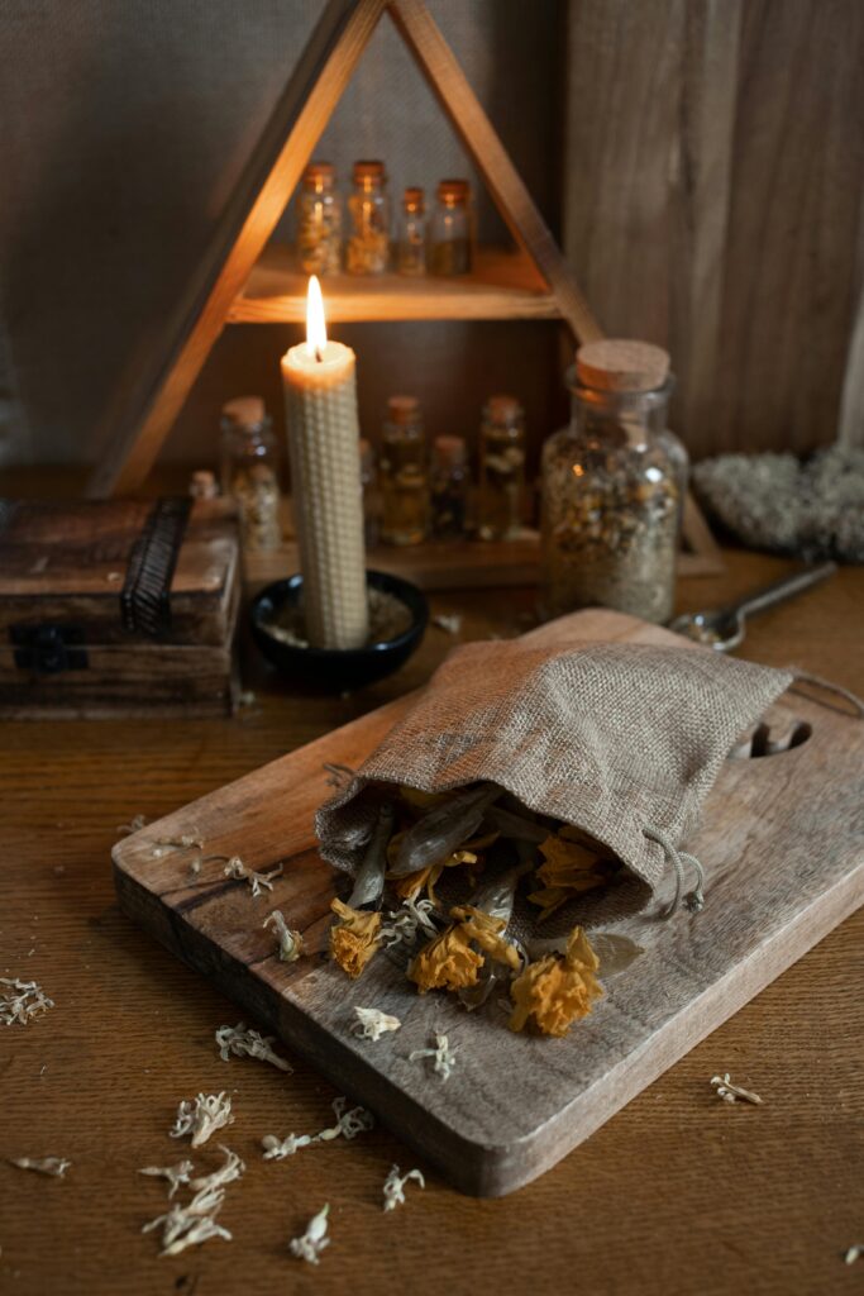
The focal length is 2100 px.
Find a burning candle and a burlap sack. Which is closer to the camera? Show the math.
Burning candle: at (327, 482), depth ~ 76.5 cm
Burlap sack: at (573, 742), depth ~ 64.6 cm
Comparison: 64.6 < 76.5
Answer: burlap sack
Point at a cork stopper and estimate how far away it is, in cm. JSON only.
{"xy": [623, 366], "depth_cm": 78.5}
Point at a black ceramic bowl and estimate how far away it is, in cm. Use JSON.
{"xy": [338, 658], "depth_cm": 77.7}
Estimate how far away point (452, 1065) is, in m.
0.607
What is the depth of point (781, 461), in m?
0.930
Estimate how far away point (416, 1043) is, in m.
0.614
